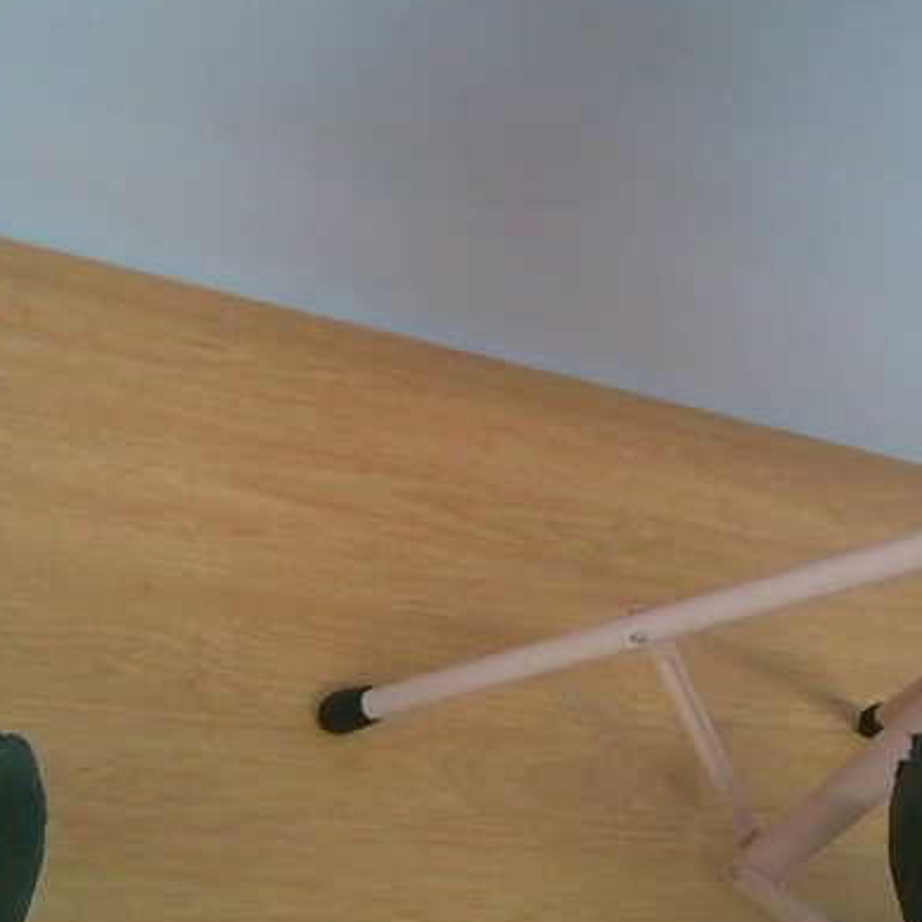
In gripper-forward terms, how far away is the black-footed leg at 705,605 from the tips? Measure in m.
0.208

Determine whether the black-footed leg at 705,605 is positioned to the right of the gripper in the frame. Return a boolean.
True

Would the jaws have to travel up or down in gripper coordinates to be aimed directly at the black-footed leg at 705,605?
down

